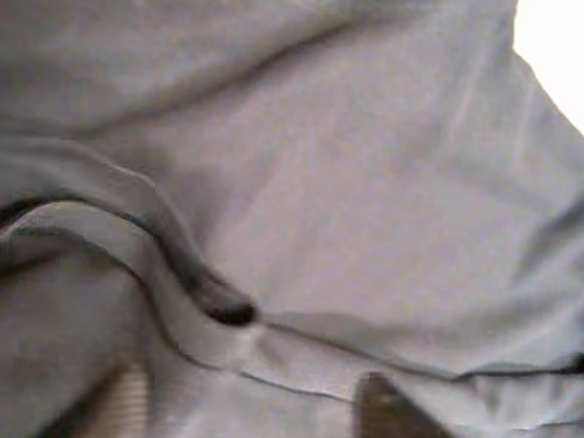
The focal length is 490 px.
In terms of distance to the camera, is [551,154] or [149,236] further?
[551,154]

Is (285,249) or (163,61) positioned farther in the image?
(285,249)

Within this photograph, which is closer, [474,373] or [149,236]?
[149,236]

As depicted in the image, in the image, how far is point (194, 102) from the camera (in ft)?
0.541

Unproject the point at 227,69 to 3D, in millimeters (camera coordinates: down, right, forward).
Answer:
(-52, -23, 167)

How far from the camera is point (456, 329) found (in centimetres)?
27.6

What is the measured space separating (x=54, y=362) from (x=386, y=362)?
16.2 cm

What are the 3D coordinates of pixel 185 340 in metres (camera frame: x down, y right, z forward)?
(0.047, -0.042, 0.185)

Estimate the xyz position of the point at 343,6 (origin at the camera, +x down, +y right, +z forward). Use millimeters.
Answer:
(-80, 19, 183)

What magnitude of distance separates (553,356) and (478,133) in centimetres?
18.6

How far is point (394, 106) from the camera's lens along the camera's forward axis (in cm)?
20.9

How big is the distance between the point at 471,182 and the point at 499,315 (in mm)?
92

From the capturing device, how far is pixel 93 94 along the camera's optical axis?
148 millimetres

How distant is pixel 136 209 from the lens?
6.43 inches

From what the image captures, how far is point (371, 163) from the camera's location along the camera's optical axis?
21.1 cm

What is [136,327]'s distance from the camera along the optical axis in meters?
0.176

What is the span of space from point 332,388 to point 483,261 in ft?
0.353

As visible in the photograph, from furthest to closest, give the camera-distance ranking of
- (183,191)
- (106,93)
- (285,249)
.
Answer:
(285,249), (183,191), (106,93)

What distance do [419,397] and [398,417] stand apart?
21.6 centimetres

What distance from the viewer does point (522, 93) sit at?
24.7 centimetres

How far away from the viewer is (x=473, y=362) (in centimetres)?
29.4

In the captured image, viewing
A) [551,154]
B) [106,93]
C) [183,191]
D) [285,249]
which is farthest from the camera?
[551,154]

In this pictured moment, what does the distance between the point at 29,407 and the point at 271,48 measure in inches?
5.95
